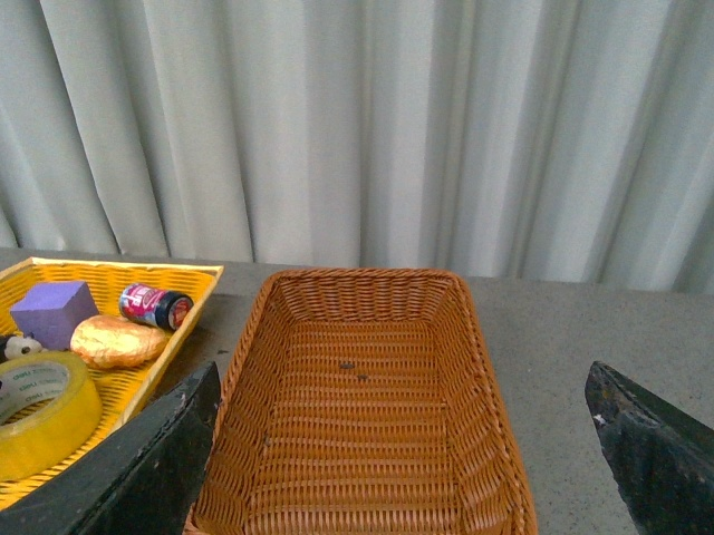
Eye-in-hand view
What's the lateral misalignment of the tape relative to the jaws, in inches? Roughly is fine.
11 in left.

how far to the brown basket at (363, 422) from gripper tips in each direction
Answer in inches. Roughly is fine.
0 in left / 11 in down / 9 in forward.

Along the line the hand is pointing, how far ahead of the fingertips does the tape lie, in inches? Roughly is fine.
About 7 in.

